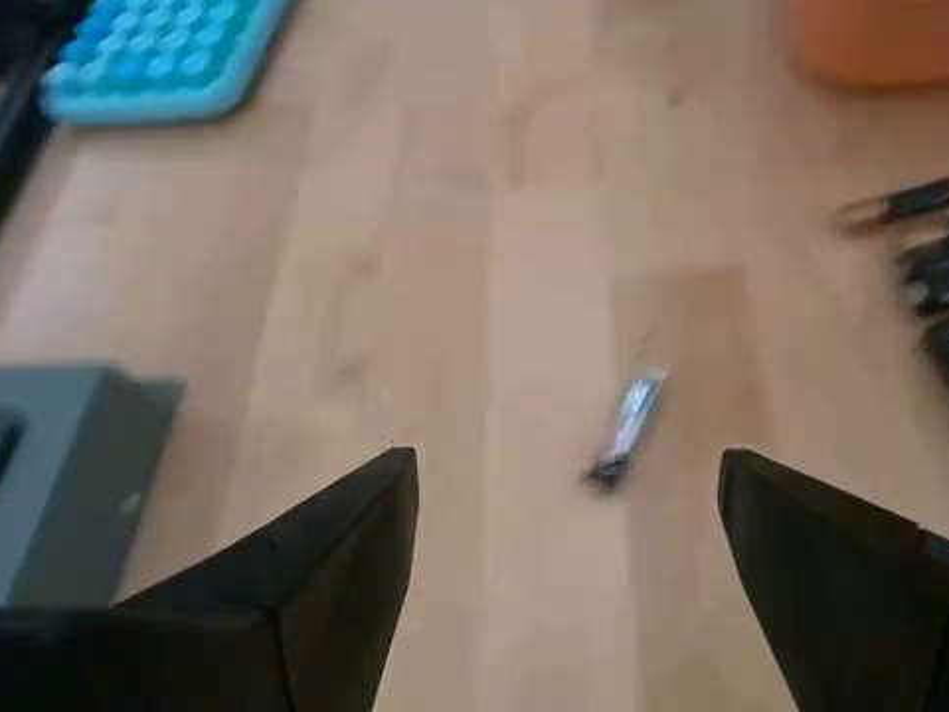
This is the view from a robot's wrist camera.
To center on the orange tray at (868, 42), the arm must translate right.
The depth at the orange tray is 24 cm.
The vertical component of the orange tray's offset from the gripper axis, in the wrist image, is 9 cm up.
